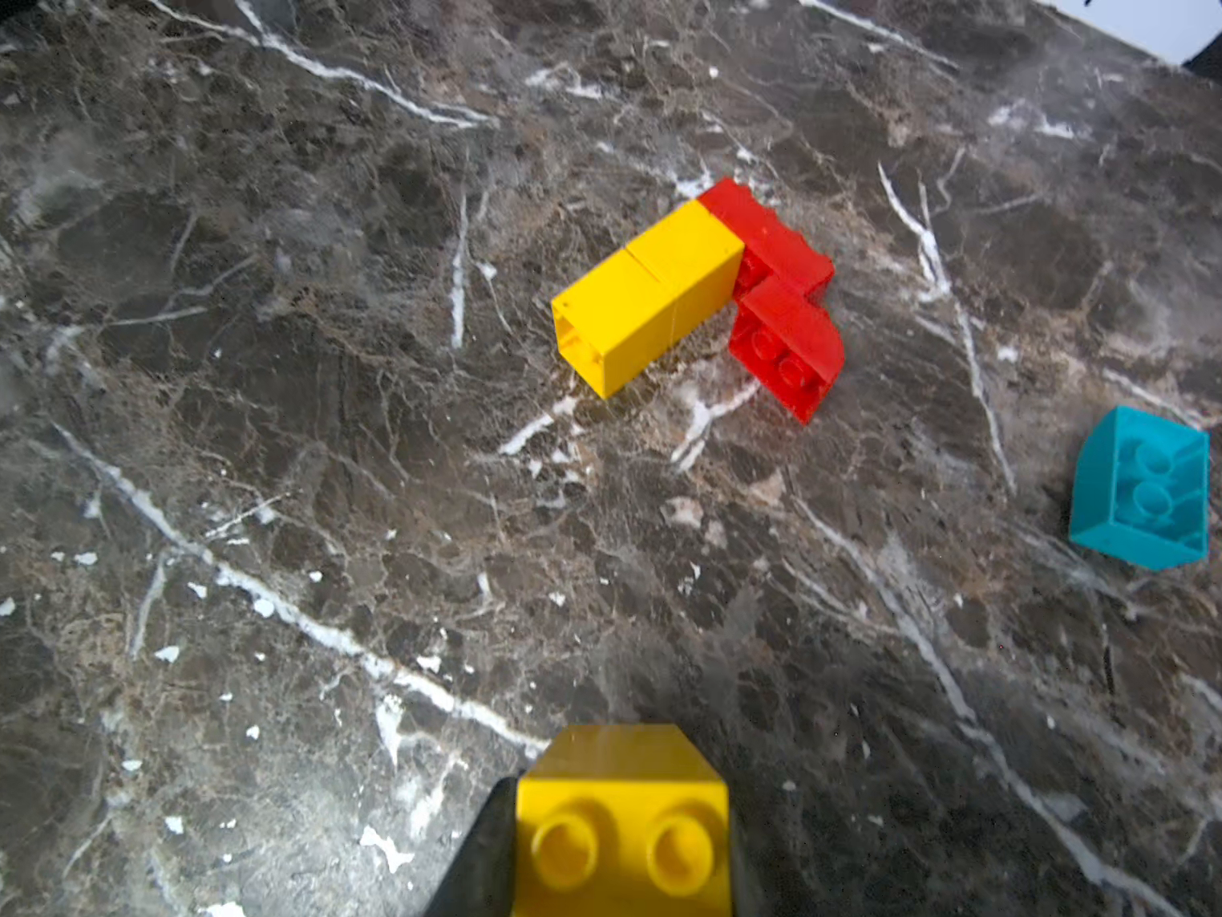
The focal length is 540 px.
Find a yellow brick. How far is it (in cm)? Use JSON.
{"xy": [621, 833], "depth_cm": 7.9}
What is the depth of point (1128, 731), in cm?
18.8
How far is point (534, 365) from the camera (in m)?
0.240
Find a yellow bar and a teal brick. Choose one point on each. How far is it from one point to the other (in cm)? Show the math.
Yellow bar: pixel (645, 296), depth ≈ 21.3 cm
Teal brick: pixel (1142, 491), depth ≈ 19.6 cm
Difference in the image plane ≈ 19.3 cm
Depth difference = 21.3 - 19.6 = 1.7 cm
Total distance = √(difference in the image plane² + depth difference²) = √(19.3² + 1.7²) = 19.4 cm
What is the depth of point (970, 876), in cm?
17.4
